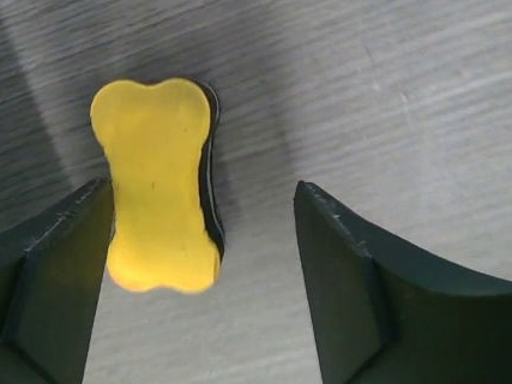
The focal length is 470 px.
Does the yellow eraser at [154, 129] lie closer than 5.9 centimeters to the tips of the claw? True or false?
True
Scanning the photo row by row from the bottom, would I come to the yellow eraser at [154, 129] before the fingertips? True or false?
False
